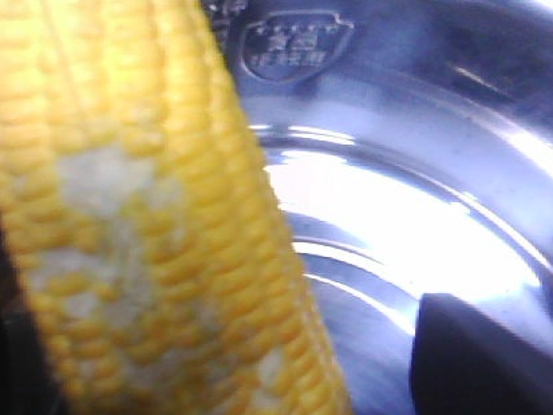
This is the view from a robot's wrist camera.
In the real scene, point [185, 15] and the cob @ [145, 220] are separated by 0.03 m, point to point.
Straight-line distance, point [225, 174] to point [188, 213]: 0.01 m.
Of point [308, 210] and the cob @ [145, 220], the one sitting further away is point [308, 210].
